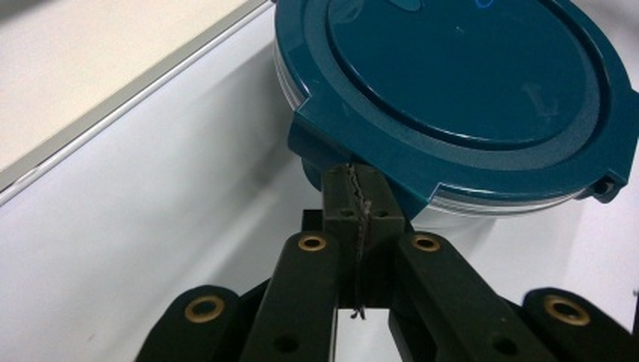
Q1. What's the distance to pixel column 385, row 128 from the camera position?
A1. approximately 10.1 centimeters

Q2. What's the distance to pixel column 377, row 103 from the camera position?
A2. approximately 10.5 centimeters

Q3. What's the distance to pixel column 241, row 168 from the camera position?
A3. approximately 17.0 centimeters

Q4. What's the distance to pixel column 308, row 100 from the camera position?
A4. approximately 10.0 centimeters

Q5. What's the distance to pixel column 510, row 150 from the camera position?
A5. approximately 10.5 centimeters

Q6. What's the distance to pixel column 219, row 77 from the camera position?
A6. approximately 19.7 centimeters

